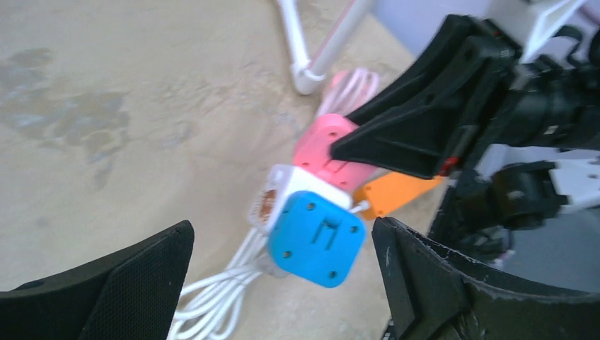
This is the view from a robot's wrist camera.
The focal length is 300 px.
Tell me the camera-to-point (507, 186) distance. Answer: 41.2 centimetres.
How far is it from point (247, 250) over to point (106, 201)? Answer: 15.4 centimetres.
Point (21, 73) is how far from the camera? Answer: 31.5 centimetres.
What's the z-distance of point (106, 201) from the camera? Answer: 30.7 centimetres.
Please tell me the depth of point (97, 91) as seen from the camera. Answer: 34.0 centimetres.
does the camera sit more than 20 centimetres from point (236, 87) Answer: Yes.
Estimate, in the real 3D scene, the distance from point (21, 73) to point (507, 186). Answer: 59.4 centimetres.
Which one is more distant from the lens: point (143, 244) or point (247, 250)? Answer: Point (247, 250).
